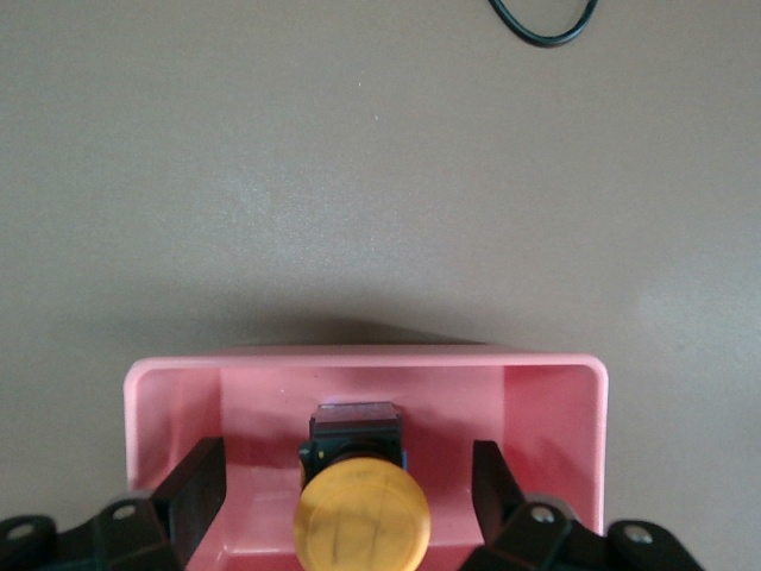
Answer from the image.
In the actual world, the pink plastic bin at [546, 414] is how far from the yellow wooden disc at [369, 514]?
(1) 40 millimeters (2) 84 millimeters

2

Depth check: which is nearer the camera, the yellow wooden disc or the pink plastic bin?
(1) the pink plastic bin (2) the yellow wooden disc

2

